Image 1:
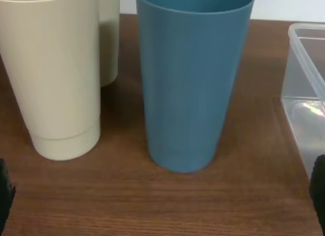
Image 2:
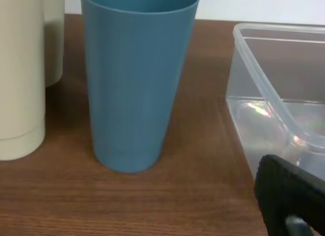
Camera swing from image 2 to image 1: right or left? left
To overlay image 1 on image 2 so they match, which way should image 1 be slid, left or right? left
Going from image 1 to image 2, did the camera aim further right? yes
